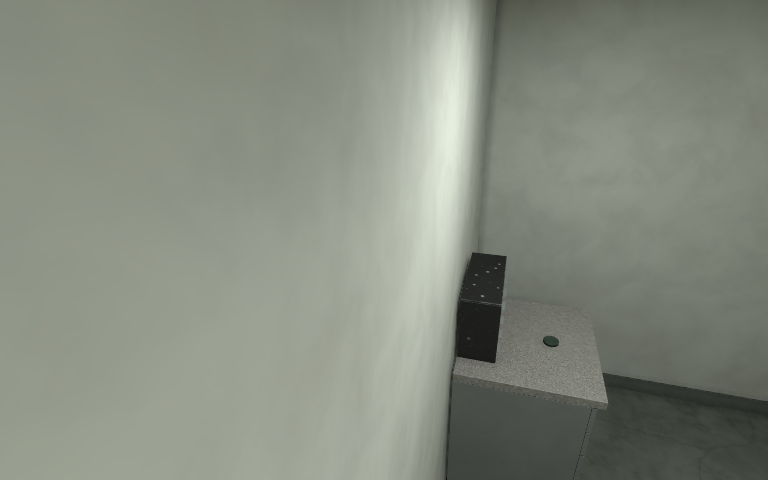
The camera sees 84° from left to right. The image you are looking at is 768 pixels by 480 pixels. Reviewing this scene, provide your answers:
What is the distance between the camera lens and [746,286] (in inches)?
89.50

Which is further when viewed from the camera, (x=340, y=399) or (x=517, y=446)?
(x=517, y=446)

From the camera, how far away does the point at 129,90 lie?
0.185 meters

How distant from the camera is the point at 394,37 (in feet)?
1.777

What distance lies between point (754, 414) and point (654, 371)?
0.595 meters

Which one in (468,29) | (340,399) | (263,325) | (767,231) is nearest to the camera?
(263,325)

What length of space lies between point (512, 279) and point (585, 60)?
4.175ft

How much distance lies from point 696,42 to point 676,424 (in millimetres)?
2082

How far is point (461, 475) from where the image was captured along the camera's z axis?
2.020 metres

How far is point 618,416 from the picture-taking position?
2.581 meters

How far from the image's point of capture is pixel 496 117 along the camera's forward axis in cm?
226.2

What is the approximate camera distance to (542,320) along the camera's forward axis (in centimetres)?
204.1

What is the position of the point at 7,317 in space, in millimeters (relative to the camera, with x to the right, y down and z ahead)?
(-130, 27, 148)

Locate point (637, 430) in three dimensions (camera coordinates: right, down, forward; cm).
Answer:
(147.3, 110.7, 249.0)

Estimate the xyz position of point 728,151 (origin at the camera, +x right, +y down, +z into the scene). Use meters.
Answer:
(1.629, -0.419, 2.027)

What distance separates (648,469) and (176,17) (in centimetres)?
288.2

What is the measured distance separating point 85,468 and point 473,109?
1542 mm

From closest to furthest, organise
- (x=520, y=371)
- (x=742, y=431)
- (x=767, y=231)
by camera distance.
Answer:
(x=520, y=371) → (x=767, y=231) → (x=742, y=431)

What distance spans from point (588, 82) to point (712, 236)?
1.037 metres

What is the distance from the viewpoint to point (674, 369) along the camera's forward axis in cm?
260.9

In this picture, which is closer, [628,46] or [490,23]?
[490,23]

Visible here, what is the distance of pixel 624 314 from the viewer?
2545mm

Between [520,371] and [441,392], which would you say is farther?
[520,371]
